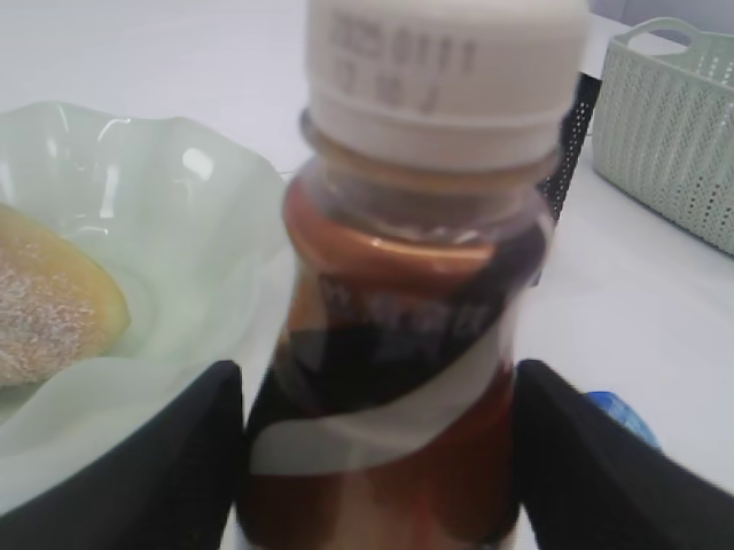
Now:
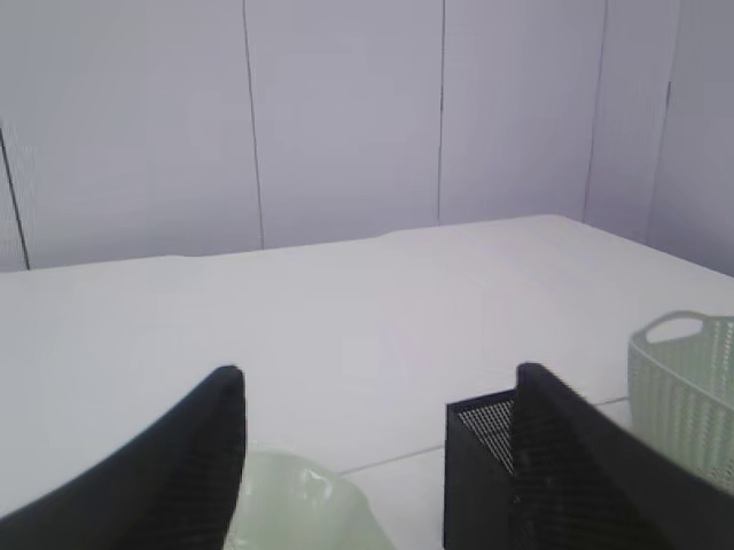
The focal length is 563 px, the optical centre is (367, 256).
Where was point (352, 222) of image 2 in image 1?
out of view
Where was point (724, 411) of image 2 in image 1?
[717, 95]
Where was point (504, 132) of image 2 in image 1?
out of view
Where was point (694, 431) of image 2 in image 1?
[671, 131]
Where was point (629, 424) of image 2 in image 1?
[586, 152]
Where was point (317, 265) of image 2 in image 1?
out of view
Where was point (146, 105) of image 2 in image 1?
out of view
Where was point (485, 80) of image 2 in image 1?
out of view
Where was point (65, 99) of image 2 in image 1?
out of view
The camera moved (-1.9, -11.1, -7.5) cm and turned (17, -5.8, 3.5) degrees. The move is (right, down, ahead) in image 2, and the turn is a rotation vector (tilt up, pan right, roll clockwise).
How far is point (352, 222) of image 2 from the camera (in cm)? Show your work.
Same point in image 1: out of view, so can't triangulate
Estimated depth ~ 99.7 cm
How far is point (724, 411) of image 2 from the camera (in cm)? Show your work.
Same point in image 1: (717, 95)
Lens distortion: small
Without the rotation = (717, 95) rotated by (-17, 5.8, -3.5) degrees = (777, 238)
Shift in y = 238 - 411 = -173 px
Pixels from centre = 238 - 256 = -18 px
Depth = (focal length * move down - pixels from centre * move ahead) / shift = (563 * (-11.1) - (-18) * (-7.5)) / (-173) = (-6249.3 - 135) / (-173) = -6384.3 / (-173) = 36.9 cm
